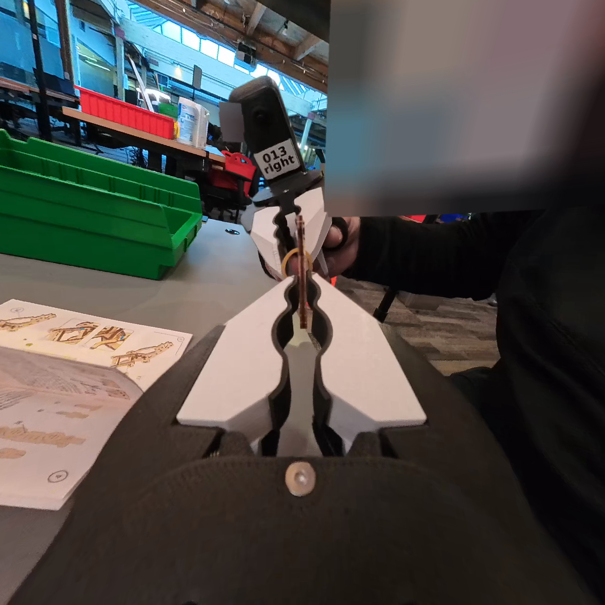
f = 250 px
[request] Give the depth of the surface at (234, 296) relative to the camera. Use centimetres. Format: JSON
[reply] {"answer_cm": 36.0}
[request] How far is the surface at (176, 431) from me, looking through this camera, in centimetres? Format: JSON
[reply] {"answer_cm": 6.1}
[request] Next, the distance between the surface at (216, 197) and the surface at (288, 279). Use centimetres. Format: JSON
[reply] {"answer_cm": 233.8}
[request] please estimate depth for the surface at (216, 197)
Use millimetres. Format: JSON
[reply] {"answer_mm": 2163}
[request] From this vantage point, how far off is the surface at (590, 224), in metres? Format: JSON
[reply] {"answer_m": 0.212}
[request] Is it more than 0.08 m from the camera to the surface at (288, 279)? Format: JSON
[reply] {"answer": true}
